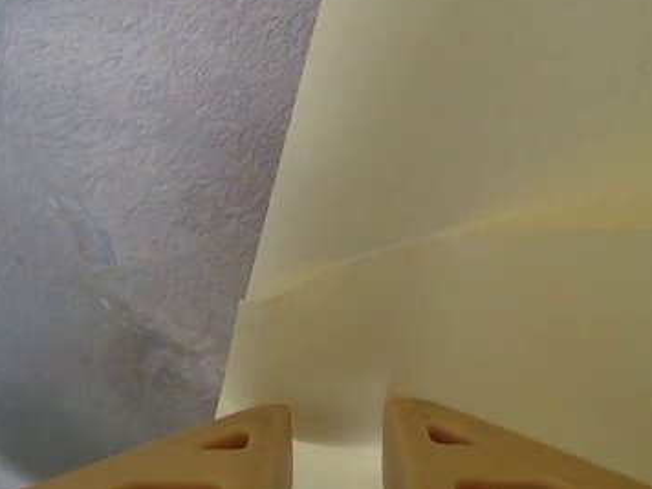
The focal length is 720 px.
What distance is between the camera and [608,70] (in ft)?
0.192

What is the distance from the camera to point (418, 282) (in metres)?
0.080

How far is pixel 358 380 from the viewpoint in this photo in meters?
0.092

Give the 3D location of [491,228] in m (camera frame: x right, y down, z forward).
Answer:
(0.017, -0.002, 0.072)

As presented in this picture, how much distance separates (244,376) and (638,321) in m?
0.057

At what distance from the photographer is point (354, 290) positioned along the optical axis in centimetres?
8.5

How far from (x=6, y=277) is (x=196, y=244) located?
0.053 m

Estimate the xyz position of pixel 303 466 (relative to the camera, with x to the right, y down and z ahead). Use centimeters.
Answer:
(-0.3, 3.1, 10.7)

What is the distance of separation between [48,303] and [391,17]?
89mm

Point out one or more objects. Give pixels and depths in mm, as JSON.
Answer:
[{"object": "folded paper", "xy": [599, 105], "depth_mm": 60}]

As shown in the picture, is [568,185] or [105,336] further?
[105,336]

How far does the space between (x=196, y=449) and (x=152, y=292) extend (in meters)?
0.036

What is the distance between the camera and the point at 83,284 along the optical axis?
120mm

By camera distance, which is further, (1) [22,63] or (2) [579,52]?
(1) [22,63]

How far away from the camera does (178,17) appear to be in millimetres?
82

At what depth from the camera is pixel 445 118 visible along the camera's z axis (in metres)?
0.068

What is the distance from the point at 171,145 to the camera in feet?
0.303
